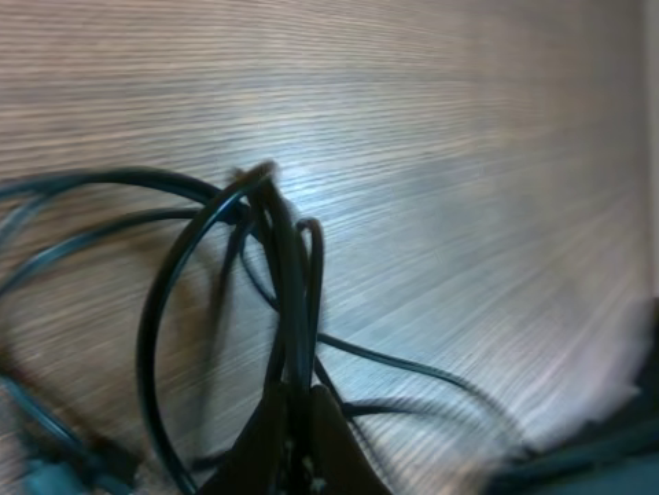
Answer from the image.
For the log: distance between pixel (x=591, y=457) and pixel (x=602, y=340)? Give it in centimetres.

Straight line: 53.4 cm.

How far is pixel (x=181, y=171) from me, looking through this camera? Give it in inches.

It's 6.7 in away.

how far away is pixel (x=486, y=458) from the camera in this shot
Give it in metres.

Its depth is about 0.356 m.

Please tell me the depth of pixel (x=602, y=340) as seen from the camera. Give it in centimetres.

Looks like 57.0 cm.

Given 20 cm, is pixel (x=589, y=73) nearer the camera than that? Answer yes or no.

No

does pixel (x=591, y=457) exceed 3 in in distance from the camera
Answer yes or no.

Yes

